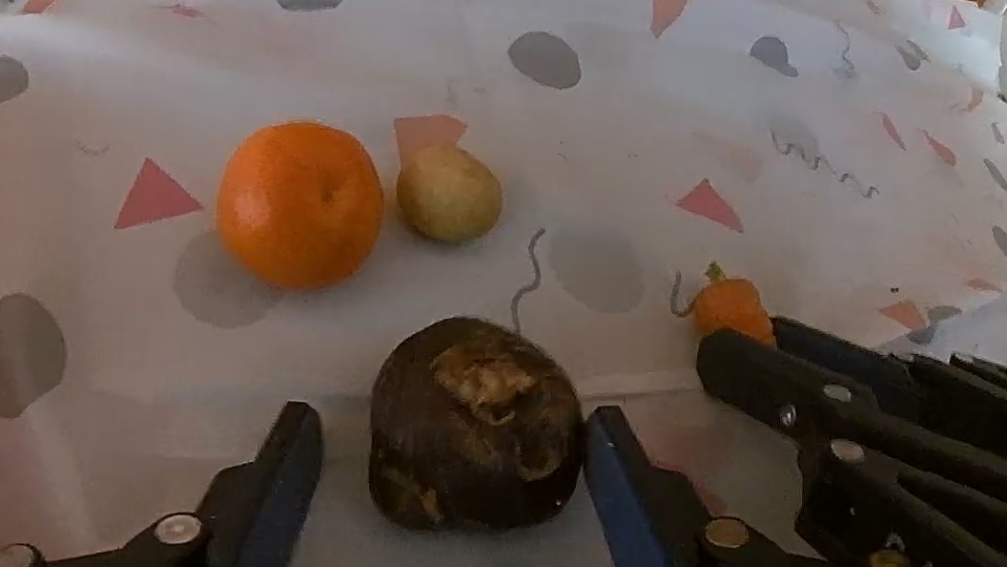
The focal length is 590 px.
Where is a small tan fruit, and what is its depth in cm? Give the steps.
Position in the image: (446, 192)
Endpoints: (407, 164), (489, 229)
Size in pixels = √((489 - 407)² + (229 - 164)²) = 105 px
Real size ≈ 2.8 cm
Depth = focal length · real size / size in pixels = 590 · 2.8 / 105 = 15.7 cm
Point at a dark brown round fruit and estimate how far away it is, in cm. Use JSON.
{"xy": [473, 411], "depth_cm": 10.8}
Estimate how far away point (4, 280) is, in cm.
12.4
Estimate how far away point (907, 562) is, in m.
0.058
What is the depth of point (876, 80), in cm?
28.0
